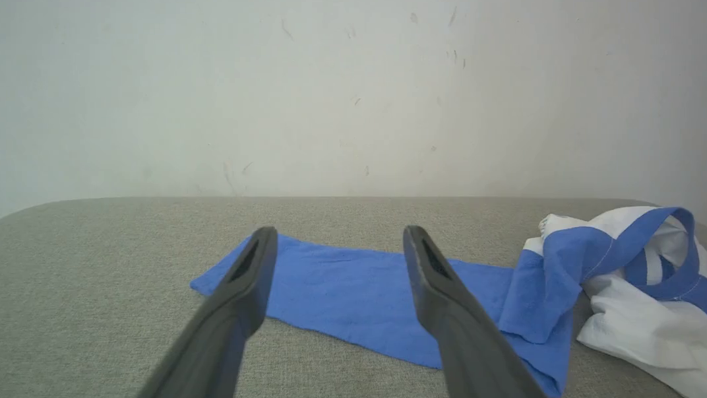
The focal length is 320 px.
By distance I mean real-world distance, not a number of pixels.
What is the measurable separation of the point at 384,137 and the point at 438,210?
0.205m

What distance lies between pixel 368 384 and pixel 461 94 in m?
0.509

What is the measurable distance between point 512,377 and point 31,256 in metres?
0.455

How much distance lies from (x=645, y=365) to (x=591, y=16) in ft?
1.859

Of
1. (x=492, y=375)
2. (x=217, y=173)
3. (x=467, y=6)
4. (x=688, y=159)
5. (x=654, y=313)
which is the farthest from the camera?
(x=688, y=159)

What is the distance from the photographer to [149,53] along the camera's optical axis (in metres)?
0.498

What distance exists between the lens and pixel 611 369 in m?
0.244

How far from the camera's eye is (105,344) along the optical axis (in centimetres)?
23.6

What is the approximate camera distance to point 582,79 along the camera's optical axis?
0.588 m

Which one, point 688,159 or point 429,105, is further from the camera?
point 688,159

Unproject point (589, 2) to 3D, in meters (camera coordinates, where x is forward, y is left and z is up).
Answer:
(0.526, -0.397, 0.330)

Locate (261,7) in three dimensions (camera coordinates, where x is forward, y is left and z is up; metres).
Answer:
(0.486, 0.141, 0.292)

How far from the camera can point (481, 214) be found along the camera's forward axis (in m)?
0.458

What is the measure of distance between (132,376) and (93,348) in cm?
4.5

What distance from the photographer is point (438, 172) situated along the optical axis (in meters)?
0.649

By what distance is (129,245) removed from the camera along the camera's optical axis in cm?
34.7

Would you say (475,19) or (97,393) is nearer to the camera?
(97,393)

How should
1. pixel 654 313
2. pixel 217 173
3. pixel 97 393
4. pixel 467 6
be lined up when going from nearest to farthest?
pixel 97 393 → pixel 654 313 → pixel 467 6 → pixel 217 173

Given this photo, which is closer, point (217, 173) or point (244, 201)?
point (244, 201)

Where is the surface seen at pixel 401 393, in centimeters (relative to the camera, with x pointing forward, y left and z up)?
(22.0, -3.2, -13.0)

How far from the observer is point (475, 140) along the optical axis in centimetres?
62.6

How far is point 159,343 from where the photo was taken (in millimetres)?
240

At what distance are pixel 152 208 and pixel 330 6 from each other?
0.393m
